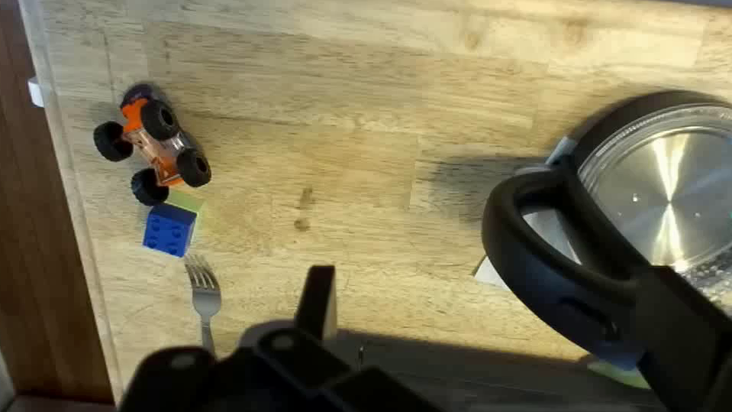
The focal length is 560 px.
Between point (543, 202) and point (179, 190), the more distant from the lens is point (179, 190).
In this image, the depth of the toy car at (155, 142) is roughly 40 centimeters.
In camera coordinates, point (433, 361) has a depth of 51 centimeters.
The image puts point (156, 212) at a depth of 43 centimeters.
